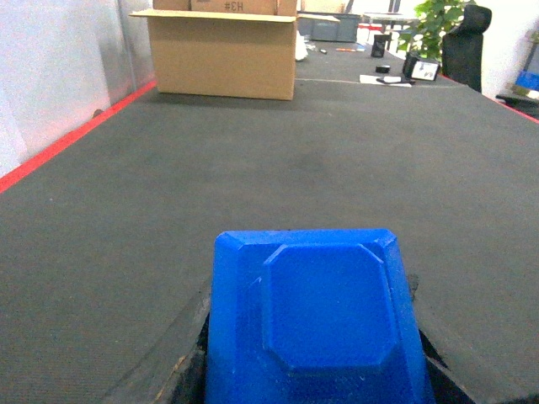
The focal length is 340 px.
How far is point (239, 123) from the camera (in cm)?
93.1
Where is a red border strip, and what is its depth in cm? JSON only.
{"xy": [70, 138], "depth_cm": 81.6}
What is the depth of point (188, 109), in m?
1.018
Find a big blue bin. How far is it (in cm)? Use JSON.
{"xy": [313, 324], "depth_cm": 6.5}
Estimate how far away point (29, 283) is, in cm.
40.6
